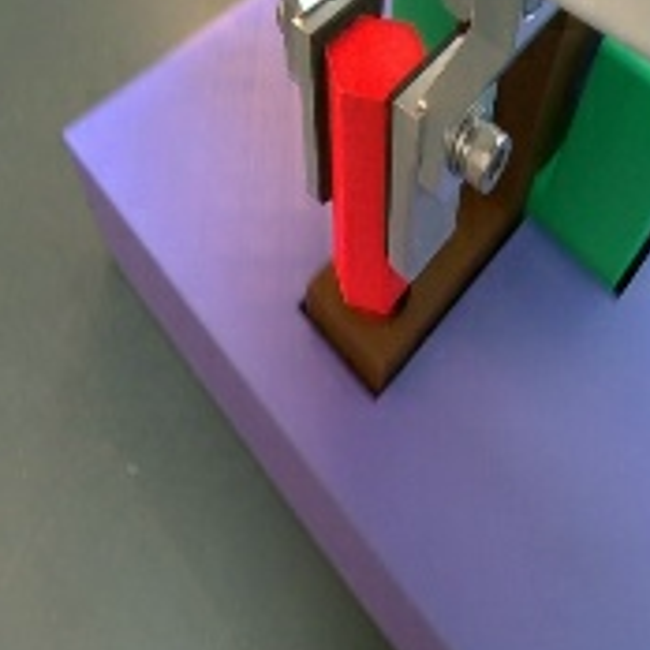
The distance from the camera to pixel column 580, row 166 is 0.168 metres.
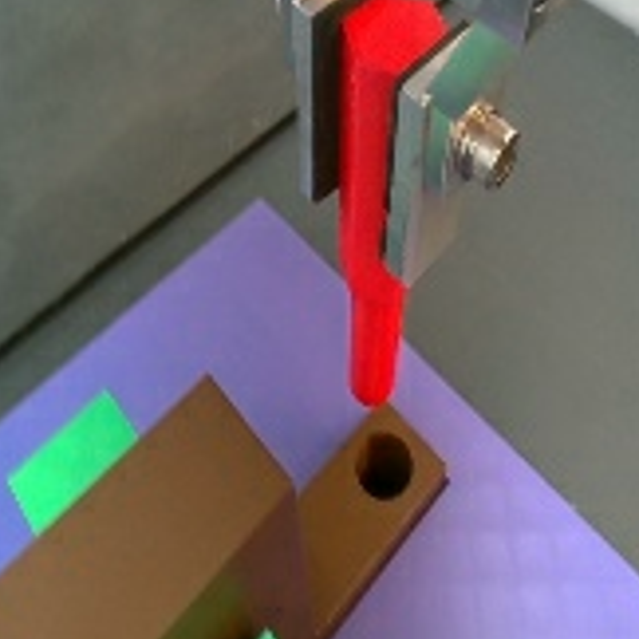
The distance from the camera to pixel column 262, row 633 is 0.146 metres.
